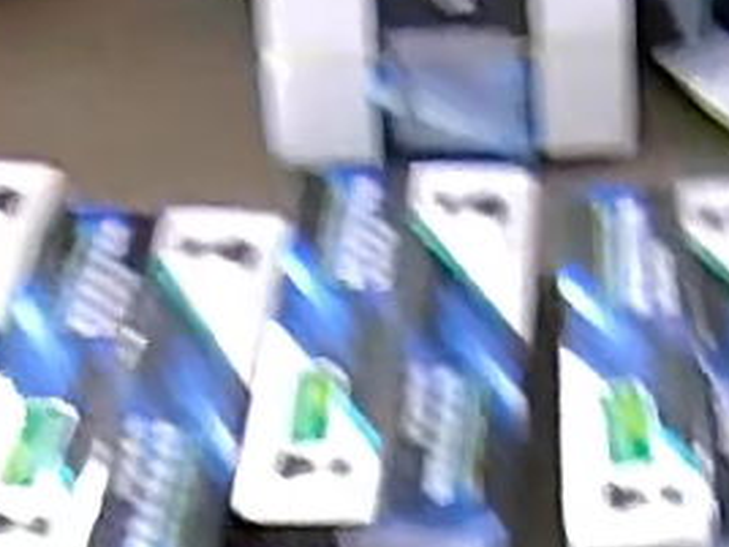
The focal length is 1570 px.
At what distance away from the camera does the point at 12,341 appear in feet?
5.09

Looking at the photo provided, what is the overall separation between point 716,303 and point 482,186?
0.26m

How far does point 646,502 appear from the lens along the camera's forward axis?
135.8 centimetres

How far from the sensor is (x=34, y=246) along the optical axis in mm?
1599

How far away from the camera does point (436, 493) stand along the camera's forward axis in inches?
56.51

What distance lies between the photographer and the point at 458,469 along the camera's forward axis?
143.3 cm

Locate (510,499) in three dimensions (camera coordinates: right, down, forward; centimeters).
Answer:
(13.2, 20.4, 143.4)

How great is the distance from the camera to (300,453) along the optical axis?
142.1 centimetres

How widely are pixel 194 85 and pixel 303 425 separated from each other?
0.65m

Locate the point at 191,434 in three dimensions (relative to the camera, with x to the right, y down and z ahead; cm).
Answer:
(-14.8, 14.2, 145.6)

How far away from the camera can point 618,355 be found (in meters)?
1.47

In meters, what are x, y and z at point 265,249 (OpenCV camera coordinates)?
(-0.091, -0.024, 1.547)

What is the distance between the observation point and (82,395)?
151.5cm

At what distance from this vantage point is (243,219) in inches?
62.38
